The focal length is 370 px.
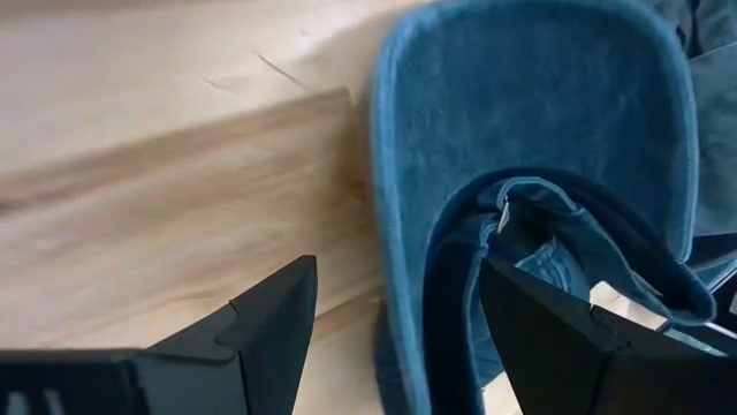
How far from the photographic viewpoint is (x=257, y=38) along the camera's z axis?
0.371 ft

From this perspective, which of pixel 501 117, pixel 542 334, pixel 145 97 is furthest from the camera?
pixel 501 117

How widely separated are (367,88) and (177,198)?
0.248ft

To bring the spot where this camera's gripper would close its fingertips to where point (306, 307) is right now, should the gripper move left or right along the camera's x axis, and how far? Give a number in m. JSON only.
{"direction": "left", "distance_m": 0.026}

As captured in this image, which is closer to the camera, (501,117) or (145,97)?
(145,97)

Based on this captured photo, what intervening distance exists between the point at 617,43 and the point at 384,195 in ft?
0.427

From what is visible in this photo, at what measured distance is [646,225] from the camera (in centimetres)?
17.9

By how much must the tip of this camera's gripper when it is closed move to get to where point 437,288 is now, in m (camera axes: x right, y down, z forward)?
(0.018, 0.014, 0.048)

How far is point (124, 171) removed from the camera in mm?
107

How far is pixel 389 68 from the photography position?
12.4cm

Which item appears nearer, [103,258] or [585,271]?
[103,258]

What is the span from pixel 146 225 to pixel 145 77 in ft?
0.144

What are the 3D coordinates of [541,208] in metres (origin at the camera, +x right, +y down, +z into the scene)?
(0.083, -0.002, 0.180)

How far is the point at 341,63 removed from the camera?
12.9cm

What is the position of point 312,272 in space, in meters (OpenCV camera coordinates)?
(-0.015, 0.016, 0.096)

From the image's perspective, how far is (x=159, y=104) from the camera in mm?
106

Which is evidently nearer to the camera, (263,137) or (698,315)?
(263,137)

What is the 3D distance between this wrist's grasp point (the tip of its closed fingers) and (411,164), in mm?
56

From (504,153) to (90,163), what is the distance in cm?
16.0

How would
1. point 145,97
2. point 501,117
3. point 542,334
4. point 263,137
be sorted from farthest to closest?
point 501,117 > point 263,137 > point 145,97 > point 542,334

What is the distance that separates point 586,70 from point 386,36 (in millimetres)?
103

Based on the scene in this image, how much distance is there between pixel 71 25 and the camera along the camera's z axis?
0.091 metres

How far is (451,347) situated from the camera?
152 mm

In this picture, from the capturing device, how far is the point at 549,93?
0.171 meters

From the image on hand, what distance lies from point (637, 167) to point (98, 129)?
0.708 ft

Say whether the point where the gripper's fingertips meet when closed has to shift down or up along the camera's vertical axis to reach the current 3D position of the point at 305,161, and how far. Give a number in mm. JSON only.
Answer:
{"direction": "up", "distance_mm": 37}

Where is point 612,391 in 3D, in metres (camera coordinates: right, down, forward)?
(0.038, 0.028, 0.058)
